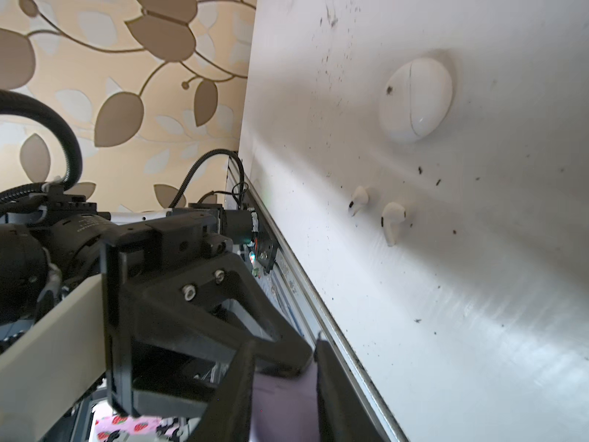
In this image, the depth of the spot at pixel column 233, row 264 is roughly 15 cm.
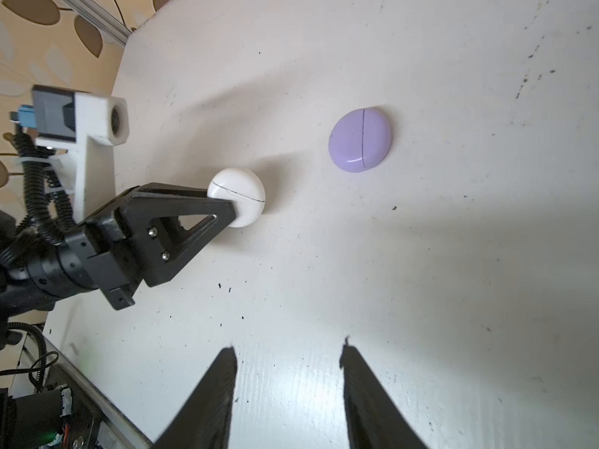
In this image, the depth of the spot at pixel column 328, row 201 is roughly 22 cm.
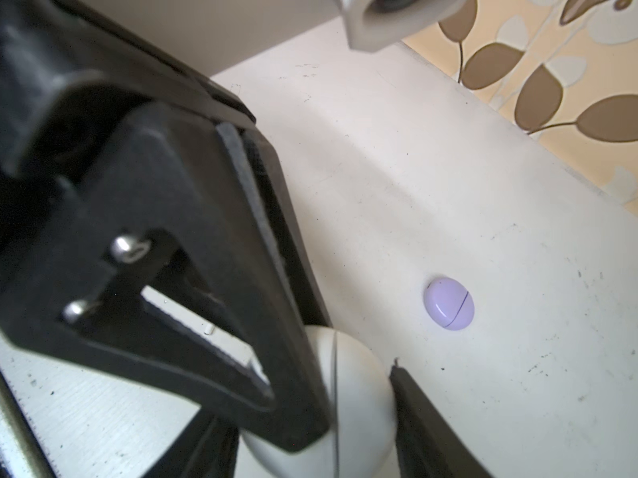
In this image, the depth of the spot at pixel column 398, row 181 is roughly 36 cm.
